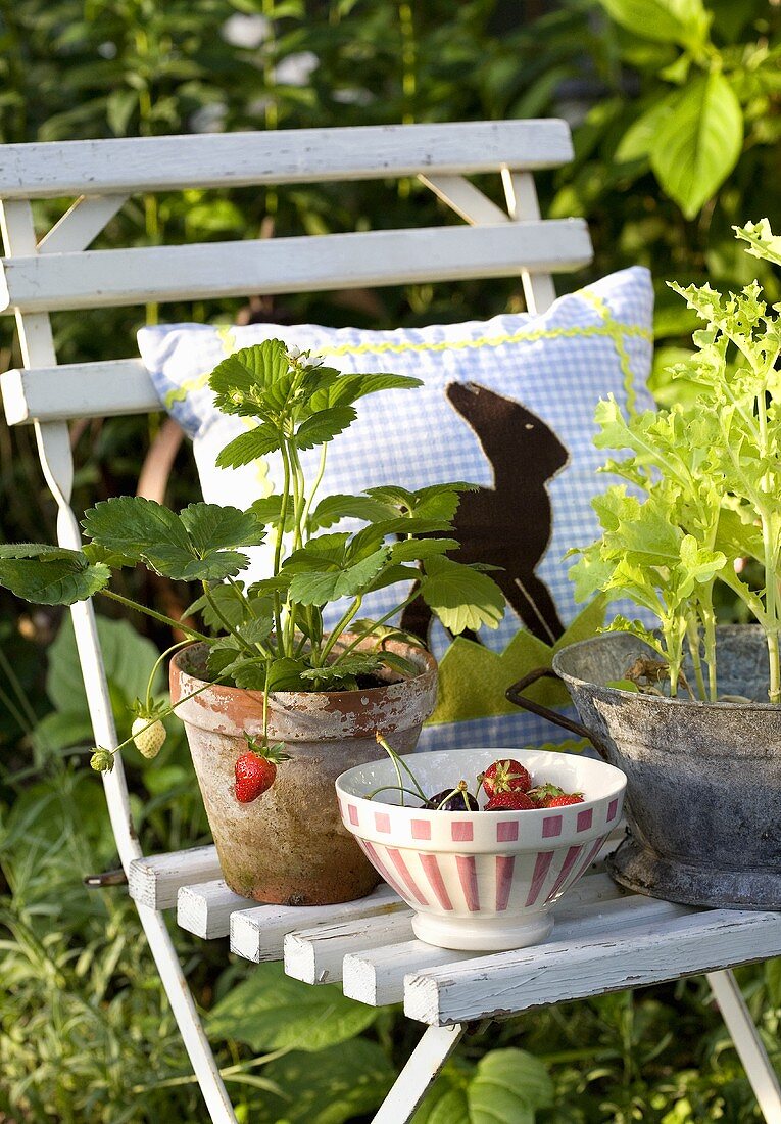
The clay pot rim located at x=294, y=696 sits 118.6 centimetres from the camera.
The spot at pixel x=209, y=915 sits 123.4 centimetres from the camera.
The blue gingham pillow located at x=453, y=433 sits 142.7 centimetres from the camera.
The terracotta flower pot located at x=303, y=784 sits 120.3 centimetres from the camera.
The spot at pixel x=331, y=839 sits 121.3 centimetres from the camera.
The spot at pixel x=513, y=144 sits 168.8 centimetres from the camera.
